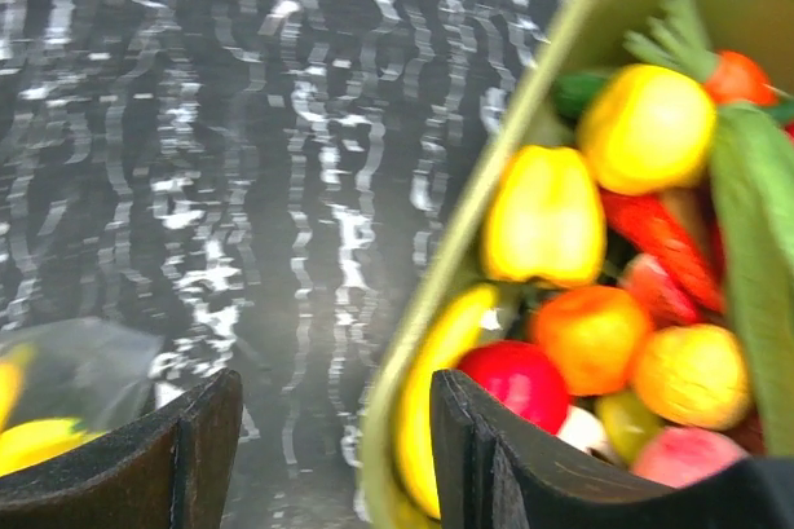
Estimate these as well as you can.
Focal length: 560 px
Not the length, the width: how wide is the yellow bell pepper seen at [648, 119]?
7.0 cm.

If I'm looking through this camera, how far away is the yellow bell pepper seen at [648, 119]?
30.1 cm.

